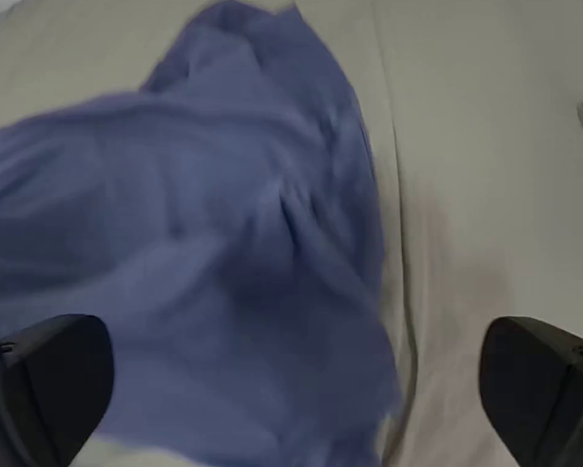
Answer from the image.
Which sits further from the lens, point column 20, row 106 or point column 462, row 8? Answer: Point column 20, row 106
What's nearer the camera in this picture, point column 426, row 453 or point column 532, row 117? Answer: Point column 426, row 453
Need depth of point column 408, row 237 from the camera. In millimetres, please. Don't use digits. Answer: Two hundred sixteen millimetres
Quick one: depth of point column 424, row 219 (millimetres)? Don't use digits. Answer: Two hundred eighteen millimetres
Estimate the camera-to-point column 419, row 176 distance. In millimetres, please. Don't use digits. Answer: Two hundred thirty-one millimetres
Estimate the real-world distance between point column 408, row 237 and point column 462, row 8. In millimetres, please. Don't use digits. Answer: Two hundred seventy-nine millimetres
